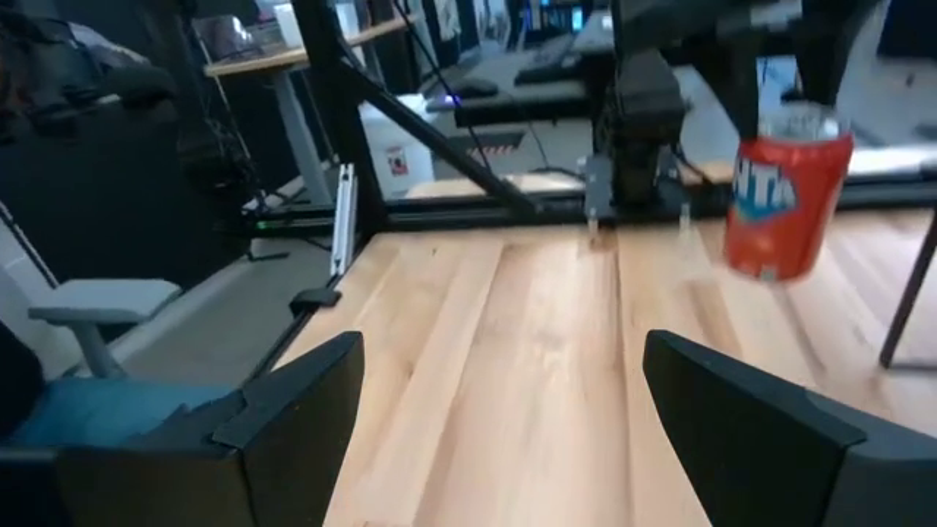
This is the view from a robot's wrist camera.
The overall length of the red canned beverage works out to 121 mm.
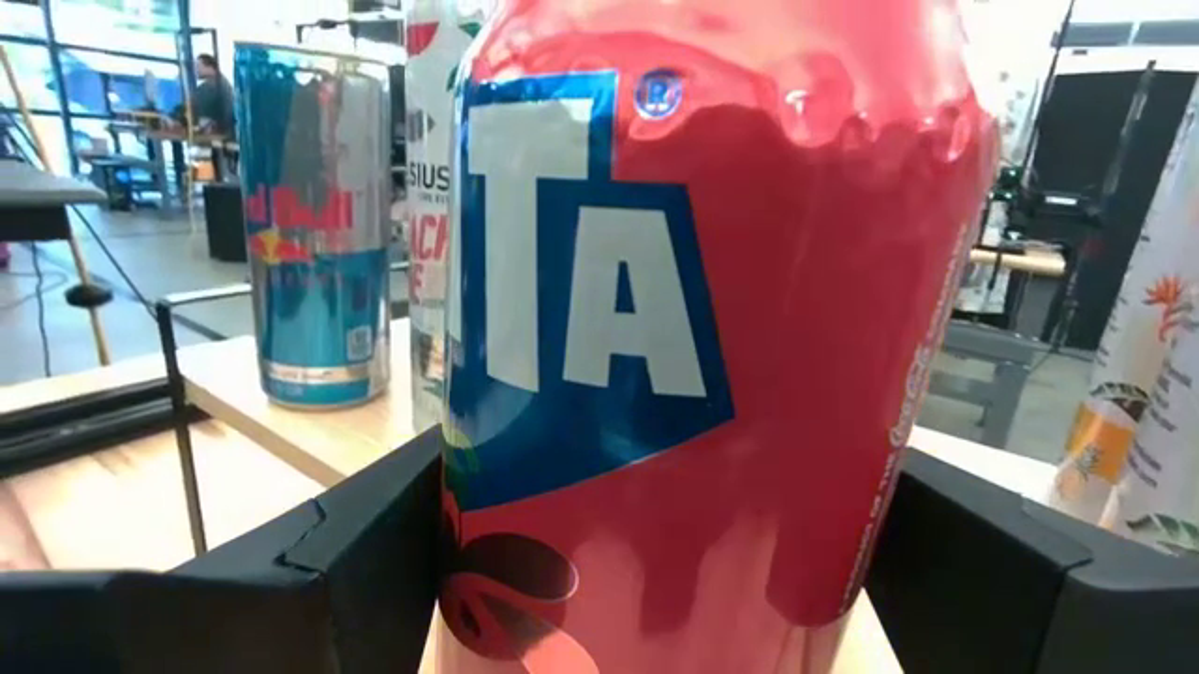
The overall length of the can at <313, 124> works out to 131 mm.
